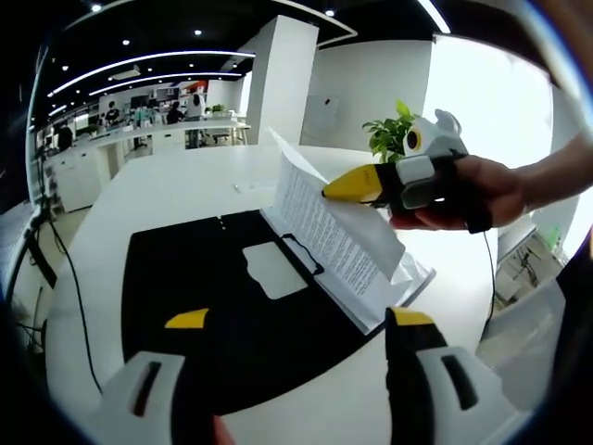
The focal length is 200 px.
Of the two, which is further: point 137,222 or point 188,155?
point 188,155

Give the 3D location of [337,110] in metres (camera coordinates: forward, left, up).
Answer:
(2.893, -0.654, 1.894)

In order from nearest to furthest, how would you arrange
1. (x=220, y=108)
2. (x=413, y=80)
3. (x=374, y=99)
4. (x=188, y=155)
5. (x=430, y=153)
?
(x=430, y=153) → (x=188, y=155) → (x=413, y=80) → (x=374, y=99) → (x=220, y=108)

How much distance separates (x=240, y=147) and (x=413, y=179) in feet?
3.103

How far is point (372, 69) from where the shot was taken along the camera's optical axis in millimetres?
2158

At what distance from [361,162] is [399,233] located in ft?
2.370

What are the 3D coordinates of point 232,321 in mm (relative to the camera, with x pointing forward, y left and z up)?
(188, 74, -110)

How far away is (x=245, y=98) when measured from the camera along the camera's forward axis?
542.1 cm

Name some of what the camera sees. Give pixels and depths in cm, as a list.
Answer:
- potted plant (389, 139): 74.7 cm

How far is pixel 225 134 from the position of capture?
3.553 metres

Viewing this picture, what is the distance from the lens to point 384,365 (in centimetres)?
15.8

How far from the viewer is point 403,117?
712 mm

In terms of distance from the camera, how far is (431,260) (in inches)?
13.24

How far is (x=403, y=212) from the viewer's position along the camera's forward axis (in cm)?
16.6

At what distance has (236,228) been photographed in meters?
0.338

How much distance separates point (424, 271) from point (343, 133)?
310.4 centimetres

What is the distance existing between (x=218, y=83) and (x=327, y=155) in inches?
262.78

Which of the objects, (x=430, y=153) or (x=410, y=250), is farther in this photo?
(x=410, y=250)
